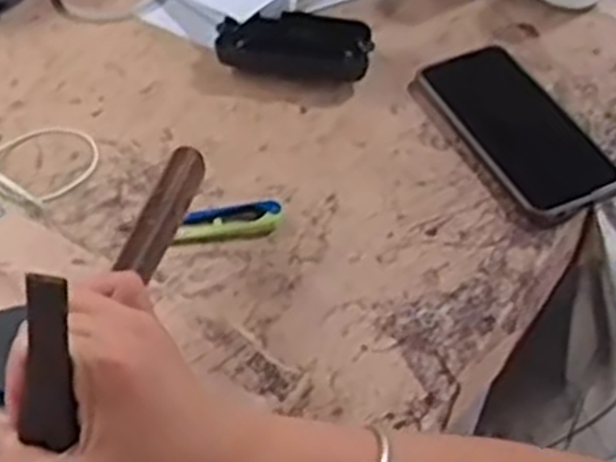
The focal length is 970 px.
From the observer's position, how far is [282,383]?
51.5 centimetres

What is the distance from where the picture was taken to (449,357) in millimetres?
554

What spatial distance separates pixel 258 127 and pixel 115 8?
0.166m

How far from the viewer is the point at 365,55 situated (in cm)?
68.8

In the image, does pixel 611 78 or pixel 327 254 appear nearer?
pixel 327 254

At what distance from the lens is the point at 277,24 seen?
70.4cm

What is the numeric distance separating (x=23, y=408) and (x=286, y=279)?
211mm

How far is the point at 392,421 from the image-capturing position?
1.730ft

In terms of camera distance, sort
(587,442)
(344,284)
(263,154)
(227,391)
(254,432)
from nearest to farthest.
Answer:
(254,432), (227,391), (344,284), (263,154), (587,442)

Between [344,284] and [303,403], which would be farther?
[344,284]

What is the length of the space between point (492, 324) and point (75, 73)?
346 millimetres

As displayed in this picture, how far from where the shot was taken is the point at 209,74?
0.692m

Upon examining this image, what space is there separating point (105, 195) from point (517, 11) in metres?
0.359

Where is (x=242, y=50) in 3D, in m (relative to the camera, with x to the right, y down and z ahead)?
(-0.047, -0.130, 0.692)

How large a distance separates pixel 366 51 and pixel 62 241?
262mm

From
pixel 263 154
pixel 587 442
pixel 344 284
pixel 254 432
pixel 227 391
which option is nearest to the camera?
pixel 254 432

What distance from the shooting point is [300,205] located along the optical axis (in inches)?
24.48

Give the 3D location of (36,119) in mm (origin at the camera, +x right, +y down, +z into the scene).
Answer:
(-189, -78, 663)

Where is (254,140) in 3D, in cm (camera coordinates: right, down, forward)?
(-3.7, -6.2, 66.0)

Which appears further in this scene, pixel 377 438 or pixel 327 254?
pixel 327 254

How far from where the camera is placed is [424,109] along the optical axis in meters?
0.679

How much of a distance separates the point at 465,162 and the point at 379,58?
0.111m

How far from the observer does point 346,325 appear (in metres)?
0.565
